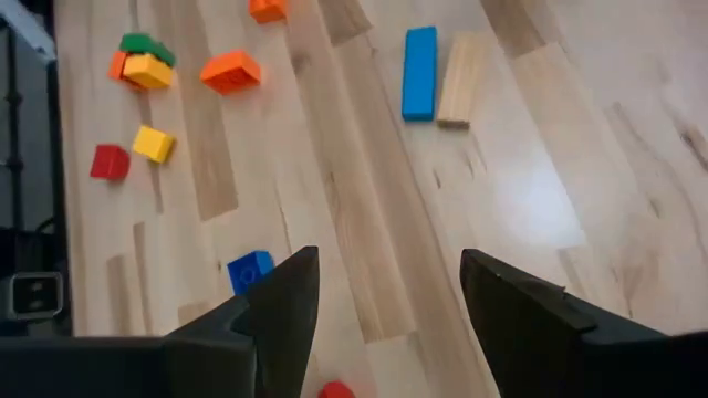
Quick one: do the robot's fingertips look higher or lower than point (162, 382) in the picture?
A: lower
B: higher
B: higher
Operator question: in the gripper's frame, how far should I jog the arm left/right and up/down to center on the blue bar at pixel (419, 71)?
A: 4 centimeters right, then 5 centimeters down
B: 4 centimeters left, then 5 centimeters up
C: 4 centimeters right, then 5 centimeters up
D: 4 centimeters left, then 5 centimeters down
C: 4 centimeters right, then 5 centimeters up
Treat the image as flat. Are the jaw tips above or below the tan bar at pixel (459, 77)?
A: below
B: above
A: below
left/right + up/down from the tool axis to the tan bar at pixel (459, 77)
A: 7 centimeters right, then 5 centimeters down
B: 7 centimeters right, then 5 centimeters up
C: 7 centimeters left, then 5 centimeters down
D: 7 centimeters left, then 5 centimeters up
B: 7 centimeters right, then 5 centimeters up
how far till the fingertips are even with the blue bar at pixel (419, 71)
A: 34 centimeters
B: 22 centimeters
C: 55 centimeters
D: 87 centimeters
B: 22 centimeters
